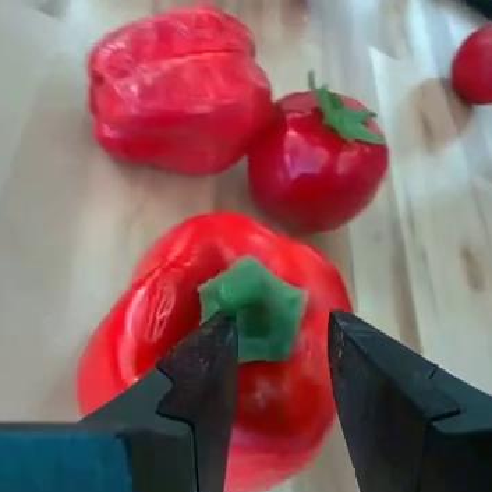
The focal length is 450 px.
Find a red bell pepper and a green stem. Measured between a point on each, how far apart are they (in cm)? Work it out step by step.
Red bell pepper: pixel (275, 404), depth ≈ 11.3 cm
Green stem: pixel (251, 300), depth ≈ 11.3 cm
Offset in the image plane ≈ 2.7 cm
Depth offset = 11.3 - 11.3 = 0.0 cm
Total distance = sqrt(offset in the image plane^2 + depth offset^2) = sqrt(2.7^2 + 0.0^2) = 2.7 cm
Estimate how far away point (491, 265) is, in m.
0.323
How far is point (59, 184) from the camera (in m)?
0.190
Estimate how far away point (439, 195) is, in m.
0.331
